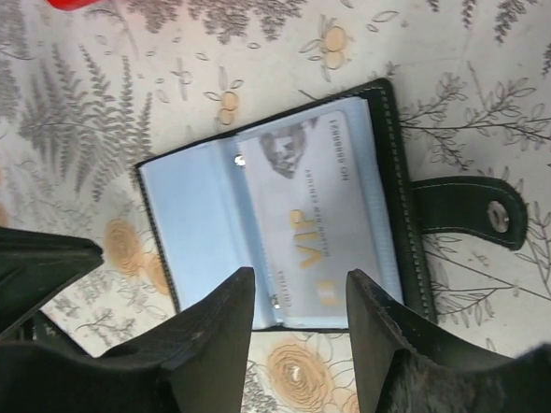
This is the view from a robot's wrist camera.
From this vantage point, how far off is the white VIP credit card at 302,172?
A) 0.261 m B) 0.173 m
B
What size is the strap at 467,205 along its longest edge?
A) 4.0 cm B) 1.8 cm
A
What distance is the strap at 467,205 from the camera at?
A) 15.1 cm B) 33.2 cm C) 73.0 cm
A
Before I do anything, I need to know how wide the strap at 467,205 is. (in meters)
0.022 m
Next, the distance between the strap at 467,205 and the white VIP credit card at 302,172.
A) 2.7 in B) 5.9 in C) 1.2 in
A
